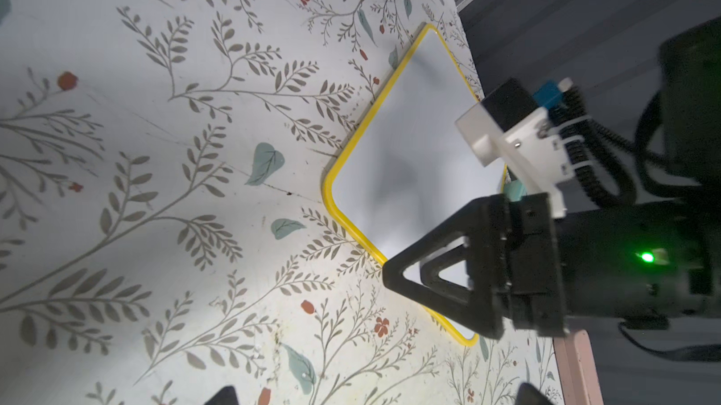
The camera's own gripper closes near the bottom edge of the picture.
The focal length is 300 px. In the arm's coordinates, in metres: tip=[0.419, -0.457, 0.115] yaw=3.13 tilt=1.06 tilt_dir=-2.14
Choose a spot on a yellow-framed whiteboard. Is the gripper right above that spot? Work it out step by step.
Yellow-framed whiteboard: pixel (409, 147)
Spot straight below the gripper: (256, 381)
Offset right in the picture ≈ 0.120 m
Offset up in the picture ≈ 0.185 m
Picture right, in the arm's axes = (cos(yaw), sin(yaw)) = (cos(3.13), sin(3.13)) = (-1.000, 0.012)
Picture up, in the arm's axes = (-sin(yaw), cos(yaw)) = (-0.012, -1.000)
Move = offset right * picture right + offset up * picture up = 0.120 * (-1.000, 0.012) + 0.185 * (-0.012, -1.000) = (-0.122, -0.184) m
Target = tip + move = (0.419, -0.457) + (-0.122, -0.184) = (0.297, -0.641) m
Distance to move = sqrt((-0.122)^2 + (-0.184)^2) = 0.221 m
Lined up (within 0.02 m)? 0.221 >= 0.02, so no
